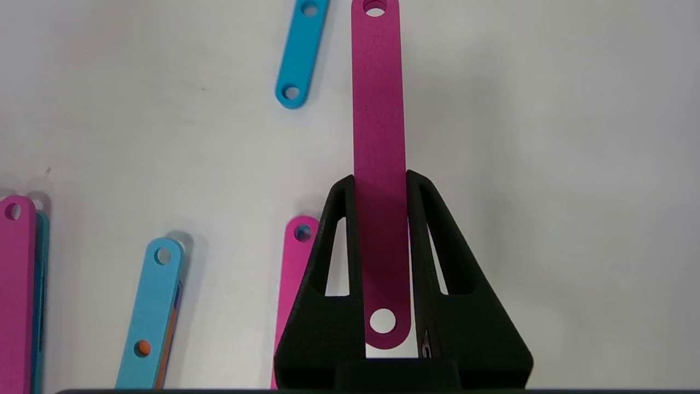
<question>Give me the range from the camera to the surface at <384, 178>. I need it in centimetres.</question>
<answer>12.6</answer>
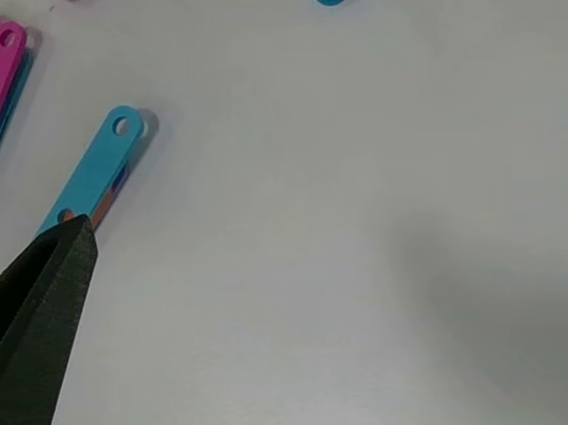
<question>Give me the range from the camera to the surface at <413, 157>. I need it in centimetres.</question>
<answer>26.7</answer>
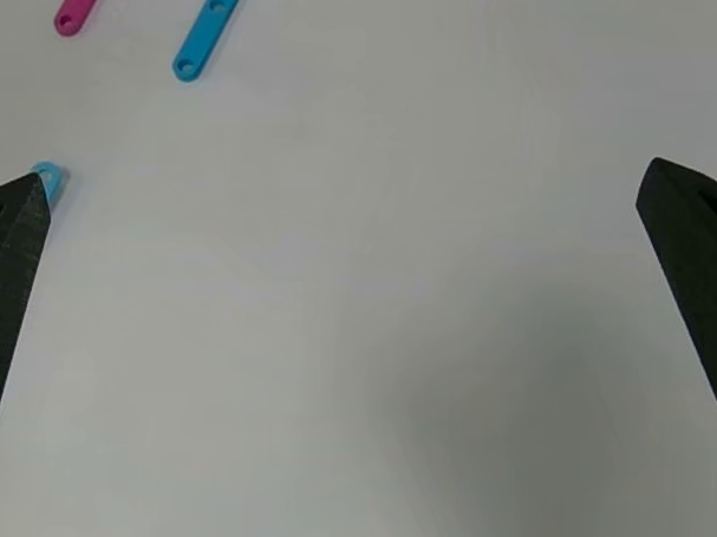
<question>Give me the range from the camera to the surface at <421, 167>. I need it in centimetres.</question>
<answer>45.7</answer>
